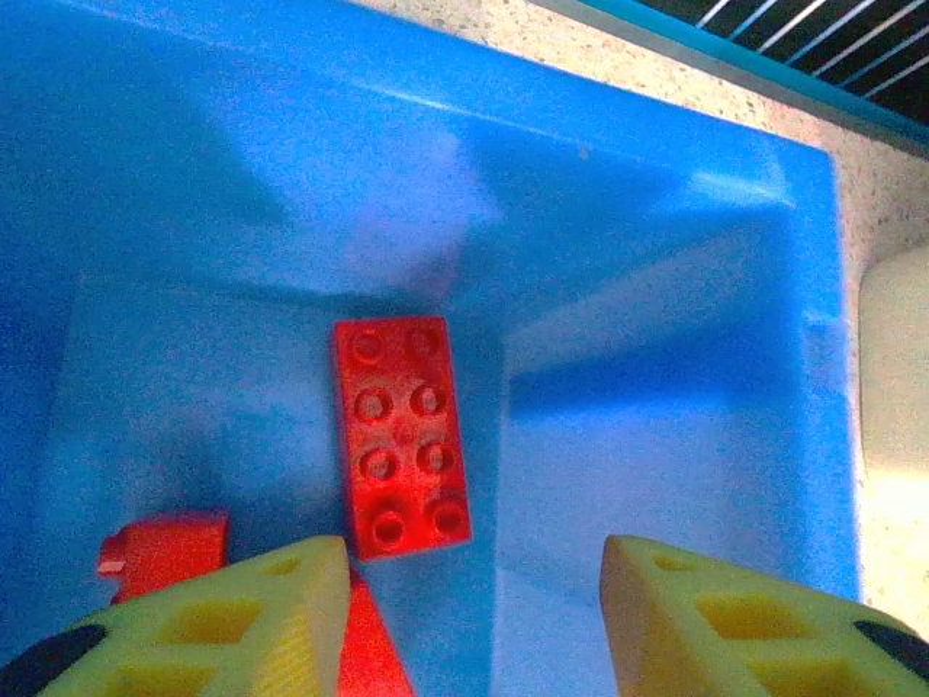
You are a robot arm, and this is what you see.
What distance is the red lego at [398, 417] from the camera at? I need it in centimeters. 15.7 centimeters.
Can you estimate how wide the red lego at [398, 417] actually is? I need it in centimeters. Probably around 3.2 centimeters.
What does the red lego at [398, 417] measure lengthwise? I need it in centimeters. I make the red lego at [398, 417] about 6.3 centimeters.
